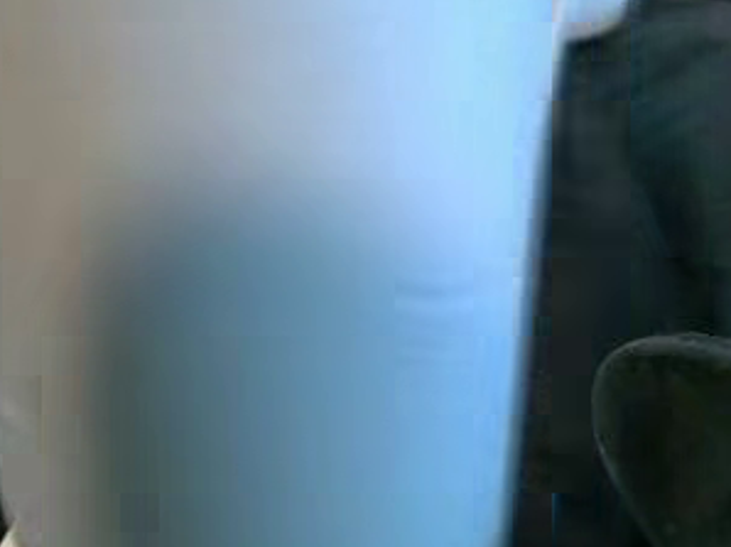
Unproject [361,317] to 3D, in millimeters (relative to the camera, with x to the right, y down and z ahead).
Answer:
(0, 3, 57)

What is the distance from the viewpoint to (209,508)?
0.202 feet

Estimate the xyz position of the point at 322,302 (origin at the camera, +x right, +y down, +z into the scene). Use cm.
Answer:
(-0.2, 0.2, 5.6)

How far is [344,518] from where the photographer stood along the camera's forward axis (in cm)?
6.4

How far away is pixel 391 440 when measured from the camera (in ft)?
0.202

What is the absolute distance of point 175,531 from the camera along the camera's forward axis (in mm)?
59

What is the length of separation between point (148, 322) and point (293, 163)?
1.2 cm

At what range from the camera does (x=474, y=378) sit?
0.073 metres

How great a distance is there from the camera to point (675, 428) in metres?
0.092

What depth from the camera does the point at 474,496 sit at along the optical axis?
0.071 meters

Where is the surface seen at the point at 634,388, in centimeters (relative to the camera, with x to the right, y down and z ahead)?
(2.6, 1.1, 9.9)

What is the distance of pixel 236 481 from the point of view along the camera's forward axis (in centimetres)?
6.3

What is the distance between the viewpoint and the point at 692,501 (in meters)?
0.089
